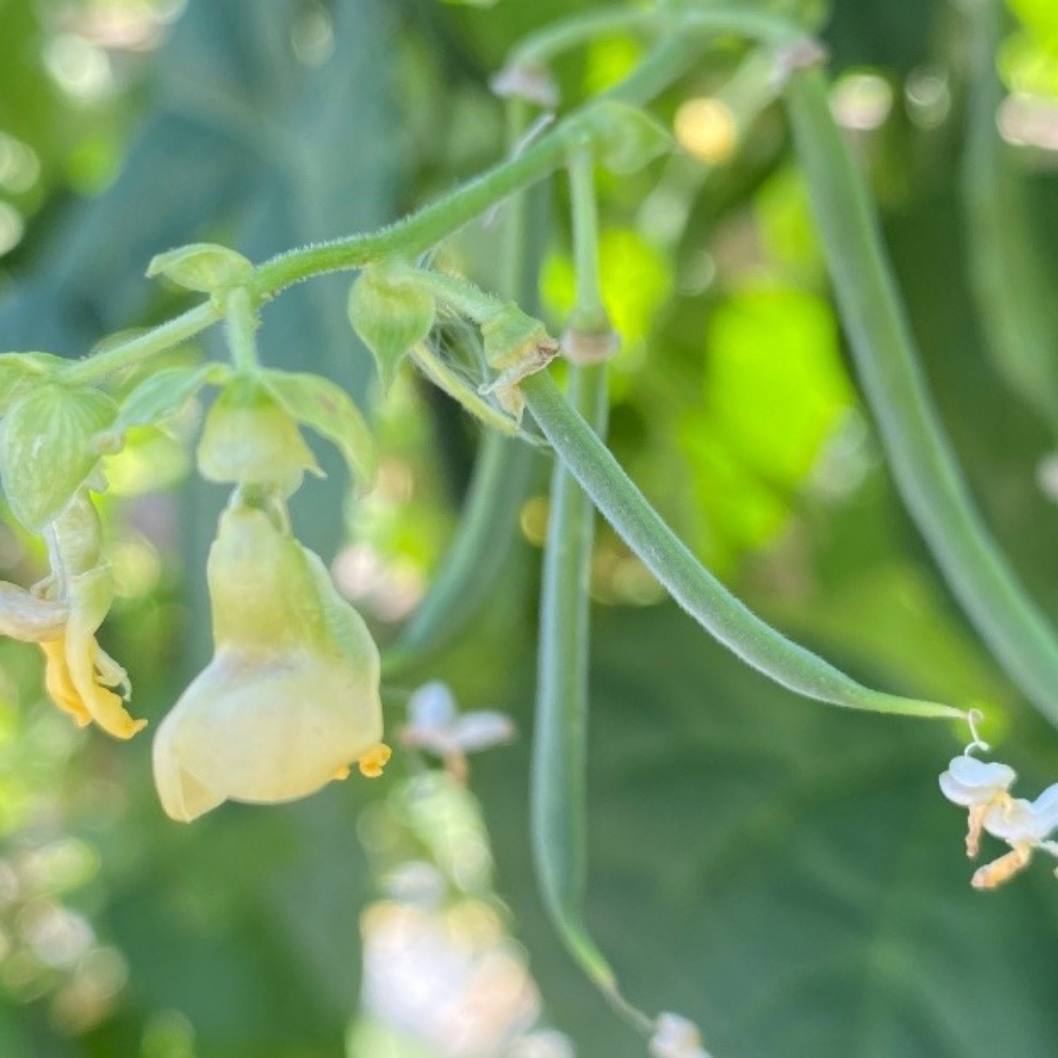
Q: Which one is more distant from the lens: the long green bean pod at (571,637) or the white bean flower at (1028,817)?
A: The long green bean pod.
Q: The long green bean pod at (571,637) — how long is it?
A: Approx. 64 mm.
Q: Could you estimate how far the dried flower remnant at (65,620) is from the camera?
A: Approx. 141 mm.
